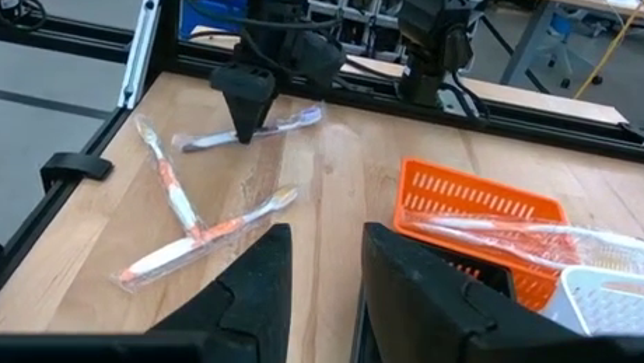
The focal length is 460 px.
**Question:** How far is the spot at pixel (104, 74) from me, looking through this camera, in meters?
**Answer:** 2.112m

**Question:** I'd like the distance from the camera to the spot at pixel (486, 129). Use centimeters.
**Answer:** 64.7cm

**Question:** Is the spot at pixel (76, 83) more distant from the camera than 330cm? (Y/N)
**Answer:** N

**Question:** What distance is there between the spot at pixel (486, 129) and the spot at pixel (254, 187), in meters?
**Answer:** 0.361m

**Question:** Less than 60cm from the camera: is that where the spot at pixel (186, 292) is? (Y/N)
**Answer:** Y

